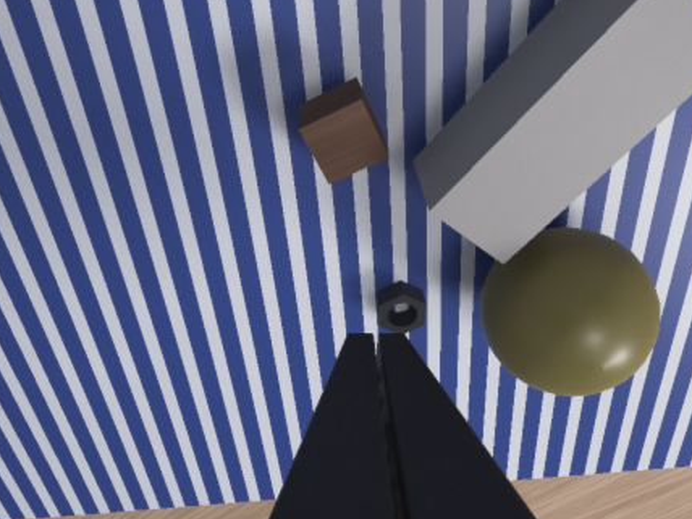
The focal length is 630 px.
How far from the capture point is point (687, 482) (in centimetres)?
35.8

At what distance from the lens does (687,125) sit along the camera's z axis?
0.770ft

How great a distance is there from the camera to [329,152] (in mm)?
208

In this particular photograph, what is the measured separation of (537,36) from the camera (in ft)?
0.678

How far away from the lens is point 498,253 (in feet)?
0.707

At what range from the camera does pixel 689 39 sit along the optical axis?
17.8 cm

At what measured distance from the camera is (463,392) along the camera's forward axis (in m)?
0.307

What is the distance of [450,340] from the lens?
0.288 m

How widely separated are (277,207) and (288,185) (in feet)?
0.036

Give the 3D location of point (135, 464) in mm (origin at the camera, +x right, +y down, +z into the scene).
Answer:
(-110, 107, 325)

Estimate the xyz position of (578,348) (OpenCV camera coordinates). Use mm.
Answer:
(76, 29, 211)

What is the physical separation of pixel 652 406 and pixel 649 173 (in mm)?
134
